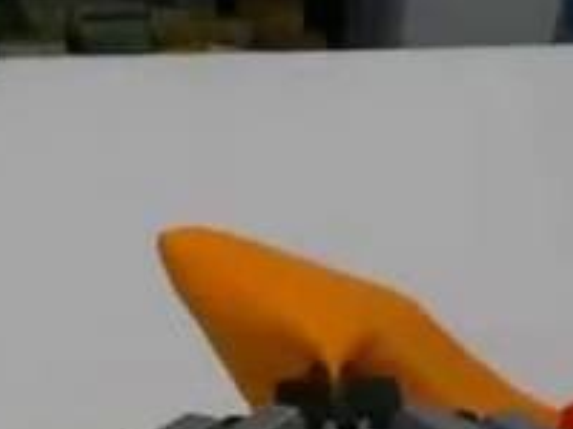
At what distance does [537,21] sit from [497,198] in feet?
4.213

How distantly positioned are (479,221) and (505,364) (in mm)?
106

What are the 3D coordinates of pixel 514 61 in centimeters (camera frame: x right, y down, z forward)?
(16.1, -10.9, 66.4)

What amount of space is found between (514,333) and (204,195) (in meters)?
0.188

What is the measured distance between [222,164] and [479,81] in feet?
0.649

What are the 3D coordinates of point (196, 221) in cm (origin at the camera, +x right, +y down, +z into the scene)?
(-4.9, 0.3, 51.9)

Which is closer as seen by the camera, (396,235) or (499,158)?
(396,235)

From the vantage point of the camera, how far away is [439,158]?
57.1 cm

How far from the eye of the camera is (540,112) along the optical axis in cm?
61.4

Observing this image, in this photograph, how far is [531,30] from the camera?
1742 millimetres

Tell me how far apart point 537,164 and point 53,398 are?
1.029 ft

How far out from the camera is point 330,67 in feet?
2.148

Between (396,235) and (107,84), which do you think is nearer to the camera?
(396,235)

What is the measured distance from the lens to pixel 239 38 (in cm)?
191.9

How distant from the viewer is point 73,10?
6.175ft

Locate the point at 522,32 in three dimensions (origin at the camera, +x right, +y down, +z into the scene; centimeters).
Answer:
(44.0, -33.9, 174.5)

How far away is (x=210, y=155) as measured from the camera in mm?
569

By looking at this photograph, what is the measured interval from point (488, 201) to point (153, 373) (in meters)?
0.219

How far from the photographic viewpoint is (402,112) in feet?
2.003

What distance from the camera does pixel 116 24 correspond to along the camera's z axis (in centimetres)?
188.9
